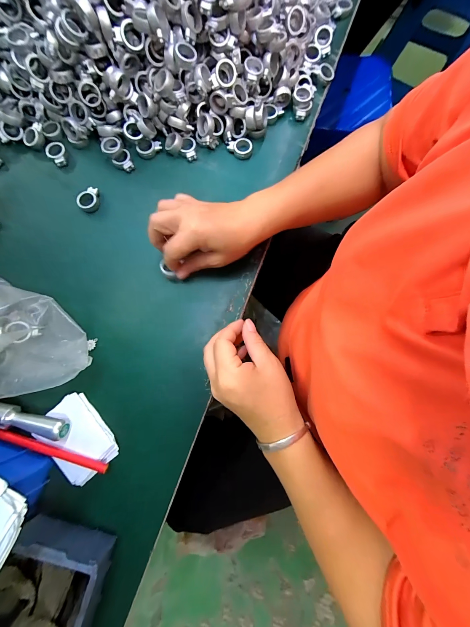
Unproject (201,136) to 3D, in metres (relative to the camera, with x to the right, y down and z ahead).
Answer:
(-0.047, -0.243, 0.341)

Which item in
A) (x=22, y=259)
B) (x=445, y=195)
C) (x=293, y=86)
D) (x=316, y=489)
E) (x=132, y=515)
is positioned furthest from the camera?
(x=293, y=86)

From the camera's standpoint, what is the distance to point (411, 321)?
15.8 centimetres

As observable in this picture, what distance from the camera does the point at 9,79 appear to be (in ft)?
1.068

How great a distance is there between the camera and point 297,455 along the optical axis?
215mm

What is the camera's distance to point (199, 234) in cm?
25.3

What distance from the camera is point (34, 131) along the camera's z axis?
34.3 cm

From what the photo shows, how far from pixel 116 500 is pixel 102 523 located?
2.3cm

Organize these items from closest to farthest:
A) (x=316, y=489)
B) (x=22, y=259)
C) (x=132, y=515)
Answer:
(x=316, y=489) → (x=132, y=515) → (x=22, y=259)

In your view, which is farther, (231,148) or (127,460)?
(231,148)

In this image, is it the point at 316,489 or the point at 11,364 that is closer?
the point at 316,489

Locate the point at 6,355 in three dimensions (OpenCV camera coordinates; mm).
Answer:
(-261, 47, 284)

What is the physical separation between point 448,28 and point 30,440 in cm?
162.4

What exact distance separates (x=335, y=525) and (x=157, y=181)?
0.435 meters

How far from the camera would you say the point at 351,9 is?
384mm

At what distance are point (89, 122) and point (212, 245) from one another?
0.873ft

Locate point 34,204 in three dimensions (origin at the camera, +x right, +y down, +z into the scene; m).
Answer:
(-0.268, -0.145, 0.331)

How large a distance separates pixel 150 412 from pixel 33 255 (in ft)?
0.807

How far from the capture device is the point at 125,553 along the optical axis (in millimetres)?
261

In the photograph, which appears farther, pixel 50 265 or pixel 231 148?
pixel 231 148

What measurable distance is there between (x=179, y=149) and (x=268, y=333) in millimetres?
365

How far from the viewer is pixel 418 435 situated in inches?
5.06

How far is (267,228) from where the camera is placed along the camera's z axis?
278 millimetres
